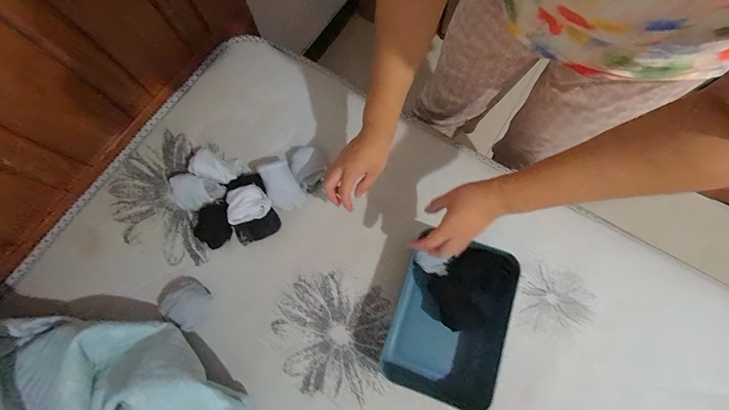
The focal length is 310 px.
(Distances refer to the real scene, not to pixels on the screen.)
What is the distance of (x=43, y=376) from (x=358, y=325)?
47.1cm

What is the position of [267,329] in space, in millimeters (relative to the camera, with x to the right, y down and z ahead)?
(-174, 223, 562)

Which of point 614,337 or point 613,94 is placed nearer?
point 613,94

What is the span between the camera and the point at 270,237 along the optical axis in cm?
59.8

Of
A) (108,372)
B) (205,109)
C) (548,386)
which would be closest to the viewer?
(108,372)

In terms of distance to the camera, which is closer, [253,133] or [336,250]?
[336,250]

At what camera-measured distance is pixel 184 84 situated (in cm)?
69.8

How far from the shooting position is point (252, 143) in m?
0.694

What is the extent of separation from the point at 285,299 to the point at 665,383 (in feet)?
2.262

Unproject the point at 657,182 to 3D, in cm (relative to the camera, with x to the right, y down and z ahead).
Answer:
(28.0, -2.2, 30.0)

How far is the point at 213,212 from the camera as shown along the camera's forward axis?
58.4 cm

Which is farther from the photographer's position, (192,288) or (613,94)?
(192,288)

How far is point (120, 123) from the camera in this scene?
2.047ft

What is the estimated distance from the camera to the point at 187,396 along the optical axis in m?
0.415

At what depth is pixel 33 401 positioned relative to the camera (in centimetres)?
44.0

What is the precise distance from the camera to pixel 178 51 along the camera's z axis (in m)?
0.653

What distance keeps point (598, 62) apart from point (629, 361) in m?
0.517

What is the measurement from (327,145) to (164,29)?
37.6 cm

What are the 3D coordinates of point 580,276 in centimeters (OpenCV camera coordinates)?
(39.4, 13.1, 57.2)

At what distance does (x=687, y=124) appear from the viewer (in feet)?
0.891

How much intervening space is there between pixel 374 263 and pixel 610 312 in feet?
1.445

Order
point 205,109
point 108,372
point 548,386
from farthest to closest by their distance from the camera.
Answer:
1. point 205,109
2. point 548,386
3. point 108,372

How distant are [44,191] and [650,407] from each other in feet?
3.736
